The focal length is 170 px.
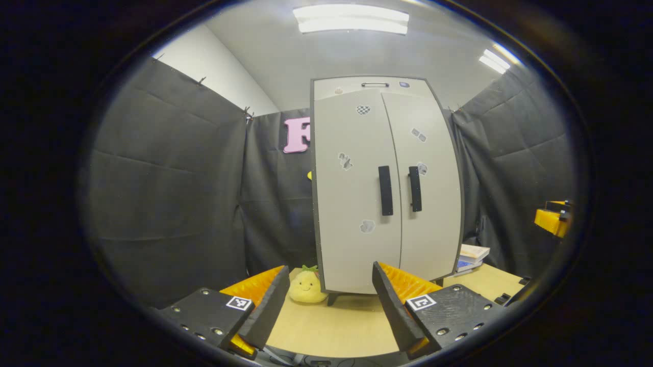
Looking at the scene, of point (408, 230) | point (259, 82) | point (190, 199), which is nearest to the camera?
point (408, 230)

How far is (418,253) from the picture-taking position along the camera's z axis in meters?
0.468

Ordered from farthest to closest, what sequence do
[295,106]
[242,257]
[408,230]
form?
[295,106]
[242,257]
[408,230]

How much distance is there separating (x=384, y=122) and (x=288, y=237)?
1.032 meters

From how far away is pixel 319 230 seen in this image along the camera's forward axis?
56.7 centimetres

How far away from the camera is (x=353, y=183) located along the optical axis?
1.803ft

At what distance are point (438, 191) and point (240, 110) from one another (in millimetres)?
1601

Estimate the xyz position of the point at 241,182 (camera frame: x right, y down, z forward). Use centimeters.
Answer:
(-68.0, -2.3, 116.8)

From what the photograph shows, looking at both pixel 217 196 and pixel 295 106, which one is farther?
pixel 295 106

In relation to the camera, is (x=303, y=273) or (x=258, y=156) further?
(x=258, y=156)

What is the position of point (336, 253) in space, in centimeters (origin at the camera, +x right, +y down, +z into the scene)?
(3.5, 27.8, 53.6)

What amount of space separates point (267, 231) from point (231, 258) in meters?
0.371

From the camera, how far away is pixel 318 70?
2298 millimetres

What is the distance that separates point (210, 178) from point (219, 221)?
1.092ft

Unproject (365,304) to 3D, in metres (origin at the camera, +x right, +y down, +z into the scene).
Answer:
(0.188, 0.665, 0.579)

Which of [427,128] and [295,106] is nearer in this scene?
[427,128]

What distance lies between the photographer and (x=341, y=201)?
55.6cm

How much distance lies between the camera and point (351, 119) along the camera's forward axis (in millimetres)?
576

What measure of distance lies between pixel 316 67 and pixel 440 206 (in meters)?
3.126

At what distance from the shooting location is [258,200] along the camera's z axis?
114.9 cm

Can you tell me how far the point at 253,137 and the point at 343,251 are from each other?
1.214 m

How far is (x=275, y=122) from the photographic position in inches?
49.63

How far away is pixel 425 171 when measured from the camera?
0.493m
